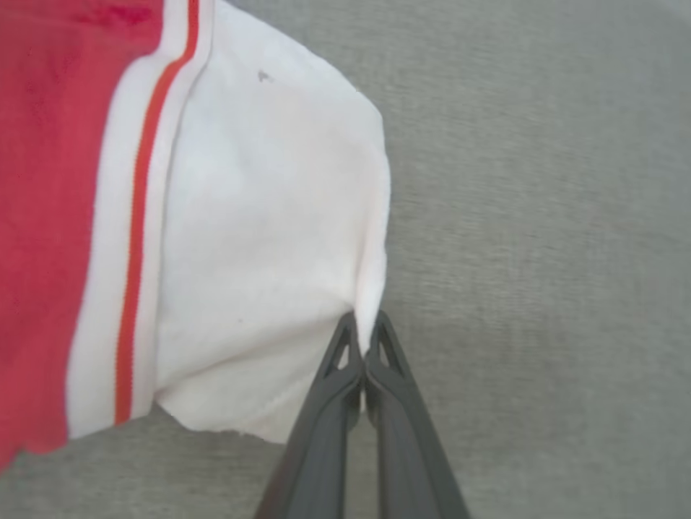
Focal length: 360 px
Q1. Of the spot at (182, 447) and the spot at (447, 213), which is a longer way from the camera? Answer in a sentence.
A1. Between the spot at (182, 447) and the spot at (447, 213), the more distant from the lens is the spot at (447, 213).

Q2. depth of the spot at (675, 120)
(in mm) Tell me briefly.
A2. The spot at (675, 120) sits 221 mm from the camera.

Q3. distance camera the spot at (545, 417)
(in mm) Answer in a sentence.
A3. The camera is separated from the spot at (545, 417) by 148 mm.

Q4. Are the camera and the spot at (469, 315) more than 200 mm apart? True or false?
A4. false

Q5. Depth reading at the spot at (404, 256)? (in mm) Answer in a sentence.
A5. The camera sees the spot at (404, 256) at a depth of 153 mm.

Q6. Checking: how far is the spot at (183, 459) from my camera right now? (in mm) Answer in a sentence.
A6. The distance from the camera to the spot at (183, 459) comes out to 121 mm.

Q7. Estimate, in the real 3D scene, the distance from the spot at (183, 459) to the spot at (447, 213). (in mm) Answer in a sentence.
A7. The estimated distance from the spot at (447, 213) to the spot at (183, 459) is 141 mm.

